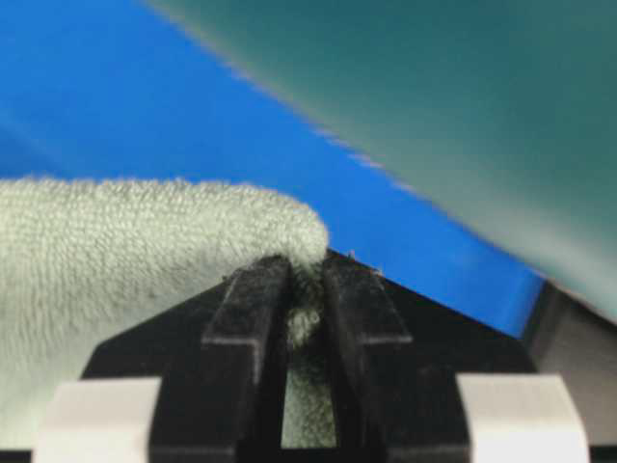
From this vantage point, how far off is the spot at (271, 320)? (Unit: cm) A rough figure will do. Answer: 11 cm
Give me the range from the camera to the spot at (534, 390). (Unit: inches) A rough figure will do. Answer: 3 in
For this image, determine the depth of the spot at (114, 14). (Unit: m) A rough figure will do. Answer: 0.43 m
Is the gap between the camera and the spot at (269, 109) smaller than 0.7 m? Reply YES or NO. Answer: YES
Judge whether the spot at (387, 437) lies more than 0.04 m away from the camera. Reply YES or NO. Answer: YES
